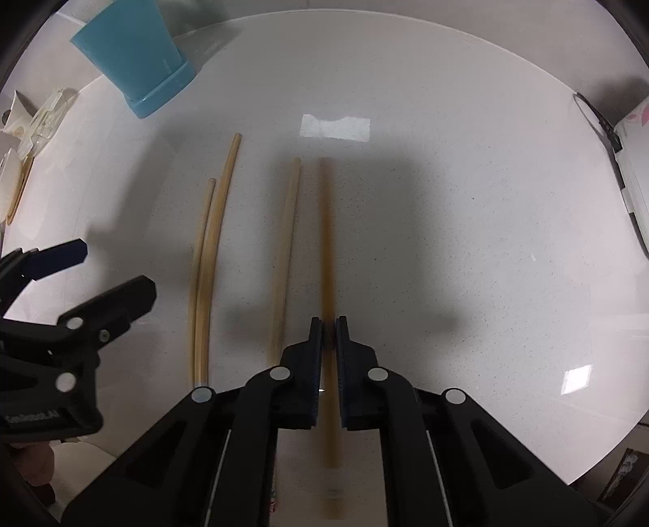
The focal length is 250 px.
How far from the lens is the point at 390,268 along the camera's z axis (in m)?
0.14

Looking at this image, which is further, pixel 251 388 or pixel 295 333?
pixel 295 333

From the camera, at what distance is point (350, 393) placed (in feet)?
0.24

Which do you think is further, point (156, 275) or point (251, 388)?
point (156, 275)

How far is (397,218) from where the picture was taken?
140 mm

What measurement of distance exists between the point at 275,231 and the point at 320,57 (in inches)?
6.66

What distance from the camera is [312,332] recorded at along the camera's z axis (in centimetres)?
10.9

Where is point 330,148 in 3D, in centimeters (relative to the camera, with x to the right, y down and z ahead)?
(0.0, -7.4, 14.9)

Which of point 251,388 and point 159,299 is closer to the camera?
point 251,388

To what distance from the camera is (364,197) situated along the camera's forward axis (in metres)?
0.14

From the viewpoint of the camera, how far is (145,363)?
128 millimetres

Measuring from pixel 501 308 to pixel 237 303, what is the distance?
161 mm

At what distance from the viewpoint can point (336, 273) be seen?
0.445ft

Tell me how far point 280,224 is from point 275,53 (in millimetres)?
183

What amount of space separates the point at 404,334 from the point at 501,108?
0.22 m

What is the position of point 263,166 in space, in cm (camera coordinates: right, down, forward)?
(-4.3, -6.2, 14.8)

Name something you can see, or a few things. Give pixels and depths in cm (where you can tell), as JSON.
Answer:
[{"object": "pale chopstick", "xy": [286, 250], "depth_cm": 13.8}, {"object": "darker chopstick", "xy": [326, 243], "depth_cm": 13.8}, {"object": "table", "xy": [466, 202], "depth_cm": 14.1}, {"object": "cord", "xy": [600, 117]}]

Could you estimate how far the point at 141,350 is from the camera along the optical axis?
13.0 centimetres
